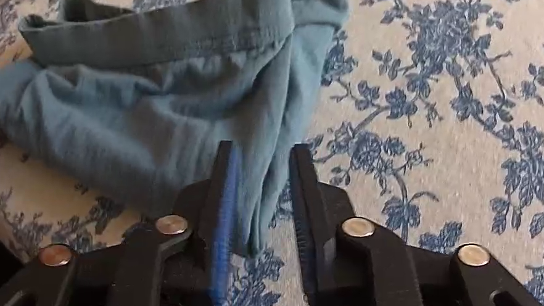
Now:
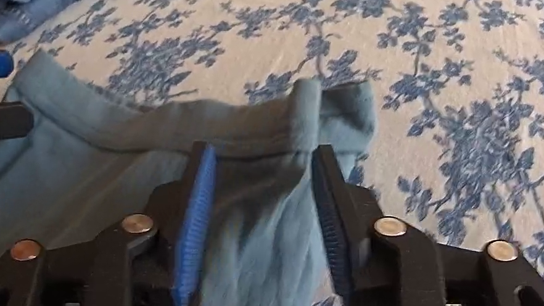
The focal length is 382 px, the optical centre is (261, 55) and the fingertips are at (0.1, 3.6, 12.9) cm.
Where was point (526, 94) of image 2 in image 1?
out of view
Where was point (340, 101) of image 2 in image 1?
out of view
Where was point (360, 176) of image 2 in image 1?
[340, 50]
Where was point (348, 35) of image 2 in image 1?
out of view
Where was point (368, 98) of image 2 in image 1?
out of view
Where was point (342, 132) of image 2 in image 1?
[321, 10]
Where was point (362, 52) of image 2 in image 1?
out of view
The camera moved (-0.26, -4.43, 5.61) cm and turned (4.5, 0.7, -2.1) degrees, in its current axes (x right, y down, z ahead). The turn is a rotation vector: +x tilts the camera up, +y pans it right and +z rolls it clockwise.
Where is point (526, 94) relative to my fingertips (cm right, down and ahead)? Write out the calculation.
Match in image 1: out of view, so can't triangulate
Estimated depth: about 20.8 cm
Right of the camera: about 17.6 cm
Down from the camera: about 2.6 cm
From the fingertips = (right, down, depth) - fingertips = (17.6, 2.6, 20.8) - (0.1, 3.6, 12.9) = (17.5, -1.0, 7.9) cm
Between the fingers? no
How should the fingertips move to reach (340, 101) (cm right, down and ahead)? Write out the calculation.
Match in image 1: out of view, so can't triangulate
Estimated depth: about 17.4 cm
Right of the camera = (x - centre x) * depth / focal length = (340 - 261) * 17.4 / 382 = 3.6 cm
Down from the camera = (y - centre y) * depth / focal length = (101 - 55) * 17.4 / 382 = 2.1 cm
From the fingertips = (right, down, depth) - fingertips = (3.6, 2.1, 17.4) - (0.1, 3.6, 12.9) = (3.5, -1.5, 4.5) cm
Between the fingers? no
